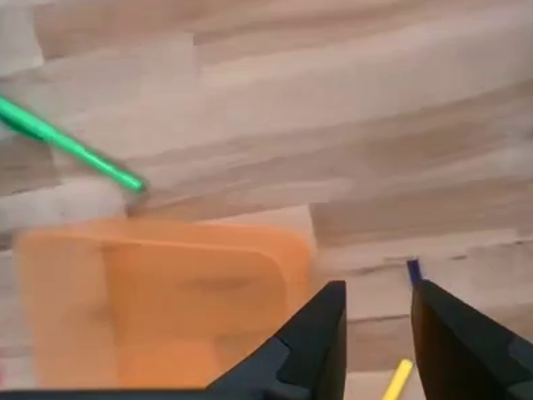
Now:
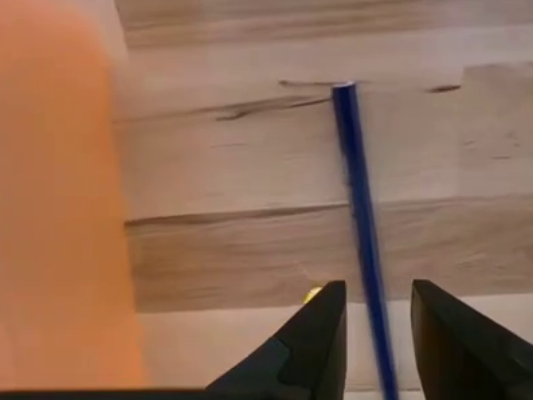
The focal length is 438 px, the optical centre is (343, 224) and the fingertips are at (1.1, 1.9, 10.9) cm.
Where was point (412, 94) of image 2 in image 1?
[444, 261]
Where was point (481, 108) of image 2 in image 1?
[478, 265]
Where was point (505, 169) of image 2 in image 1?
[496, 293]
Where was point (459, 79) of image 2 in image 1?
[465, 253]
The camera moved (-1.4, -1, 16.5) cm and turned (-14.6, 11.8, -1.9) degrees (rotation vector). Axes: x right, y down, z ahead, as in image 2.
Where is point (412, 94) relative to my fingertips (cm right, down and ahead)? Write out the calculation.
In image 1: (444, 261)
Lens distortion: small
Corrected for the turn = (444, 261) rotated by (14.6, -11.8, 1.9) degrees = (353, 150)
Shift in x = 353 − 412 = -59 px
Pixels from centre = 353 − 343 = 10 px
Depth = (focal length × move right − pixels from centre × move ahead) ÷ shift = (438 × (-1.4) − 10 × 16.5) ÷ (-59) = (-613.2 − 165) ÷ (-59) = -778.2 ÷ (-59) = 13.2 cm
Right of the camera = (x − centre x) × depth ÷ focal length = (412 − 343) × 13.2 ÷ 438 = 2.1 cm
Down from the camera = (y − centre y) × depth ÷ focal length = (94 − 224) × 13.2 ÷ 438 = -3.9 cm
From the fingertips = (right, down, depth) − fingertips = (2.1, -3.9, 13.2) − (1.1, 1.9, 10.9) = (1.0, -5.8, 2.3) cm
Would closing now pinch that exact spot? no
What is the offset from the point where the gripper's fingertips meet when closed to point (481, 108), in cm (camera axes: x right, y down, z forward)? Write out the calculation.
In image 1: (478, 265)
Lens distortion: small
Corrected for the turn = (478, 265) rotated by (14.6, -11.8, 1.9) degrees = (385, 156)
Shift in x = 385 − 481 = -96 px
Pixels from centre = 385 − 343 = 42 px
Depth = (focal length × move right − pixels from centre × move ahead) ÷ shift = (438 × (-1.4) − 42 × 16.5) ÷ (-96) = (-613.2 − 693) ÷ (-96) = -1306.2 ÷ (-96) = 13.6 cm
Right of the camera = (x − centre x) × depth ÷ focal length = (481 − 343) × 13.6 ÷ 438 = 4.3 cm
Down from the camera = (y − centre y) × depth ÷ focal length = (108 − 224) × 13.6 ÷ 438 = -3.6 cm
From the fingertips = (right, down, depth) − fingertips = (4.3, -3.6, 13.6) − (1.1, 1.9, 10.9) = (3.2, -5.5, 2.7) cm
Would closing now pinch that exact spot? no
